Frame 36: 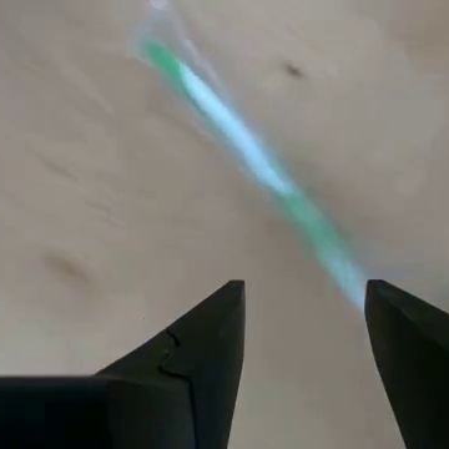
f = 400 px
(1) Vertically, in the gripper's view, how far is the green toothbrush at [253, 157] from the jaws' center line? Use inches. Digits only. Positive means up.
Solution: 0.9
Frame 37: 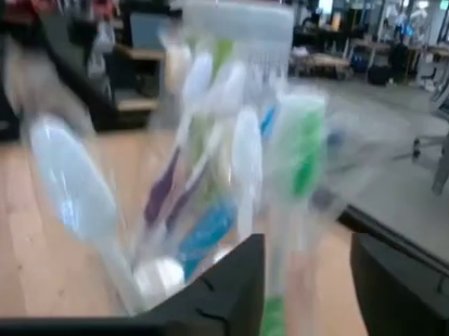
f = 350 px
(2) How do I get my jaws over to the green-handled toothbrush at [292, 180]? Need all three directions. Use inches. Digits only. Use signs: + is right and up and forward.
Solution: [-0.1, 0.2, 1.7]
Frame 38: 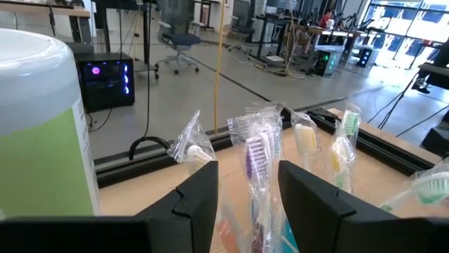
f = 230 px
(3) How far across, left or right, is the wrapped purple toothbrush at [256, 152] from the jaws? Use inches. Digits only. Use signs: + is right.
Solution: 0.3
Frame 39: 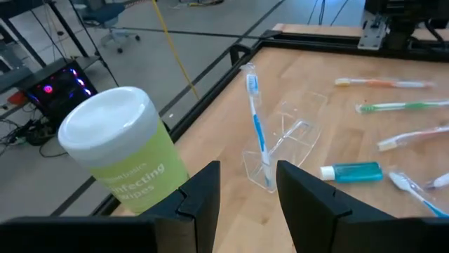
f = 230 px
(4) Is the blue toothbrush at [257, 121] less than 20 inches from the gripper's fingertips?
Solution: Yes.
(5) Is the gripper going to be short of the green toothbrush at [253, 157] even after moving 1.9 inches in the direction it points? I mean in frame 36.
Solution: Yes.
